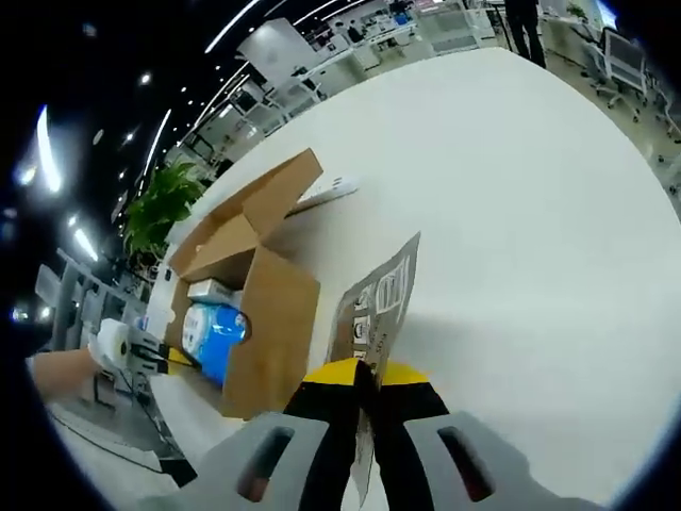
how far away is the surface at (259, 79) from the camera in this shot
Give it in centimeters. 355.1 centimeters
Between the surface at (295, 184) and the surface at (331, 124), what's the distance? Give it in centimeters. 41.2 centimeters
What's the depth of the surface at (302, 94) in this frame? Give it in centimeters. 204.7 centimeters
